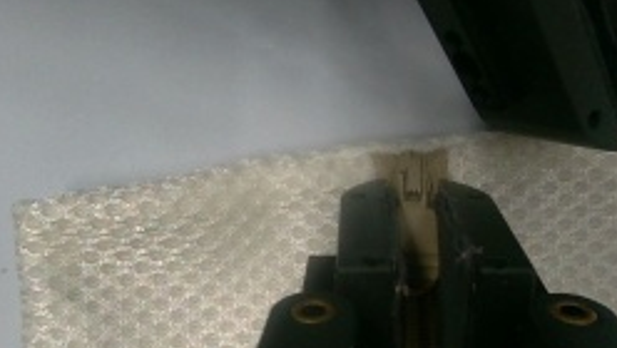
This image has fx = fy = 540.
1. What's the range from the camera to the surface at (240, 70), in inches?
5.1
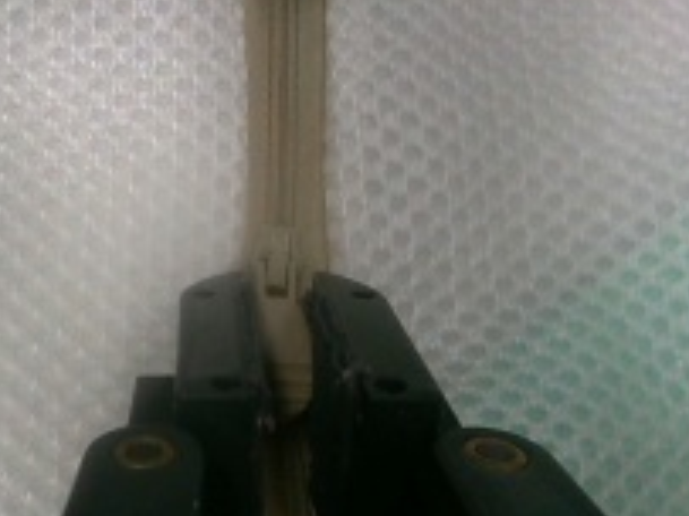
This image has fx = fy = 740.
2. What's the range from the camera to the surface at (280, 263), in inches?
4.0
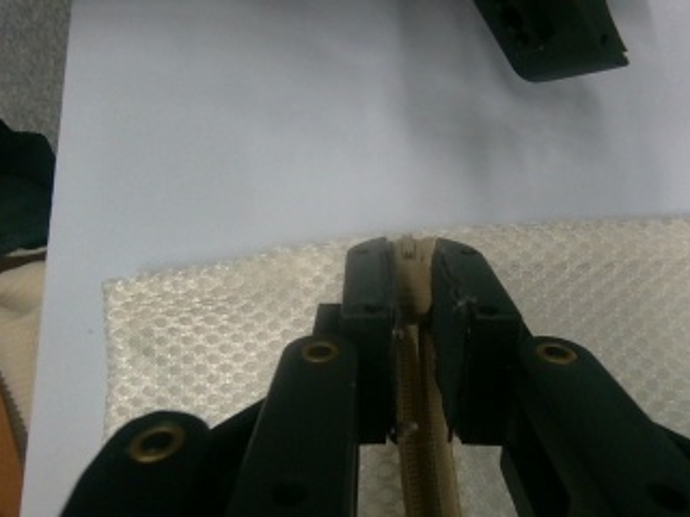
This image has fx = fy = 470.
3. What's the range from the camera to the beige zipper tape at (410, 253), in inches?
4.1
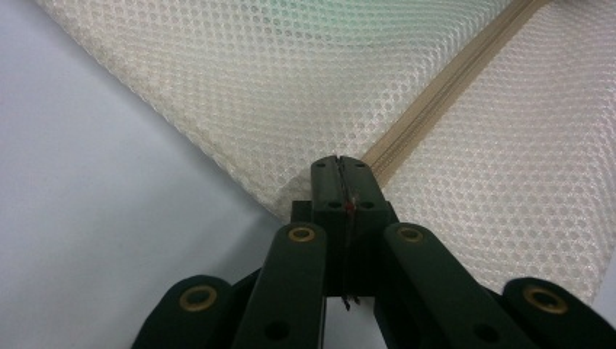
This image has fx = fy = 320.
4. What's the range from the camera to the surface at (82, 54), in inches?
5.1
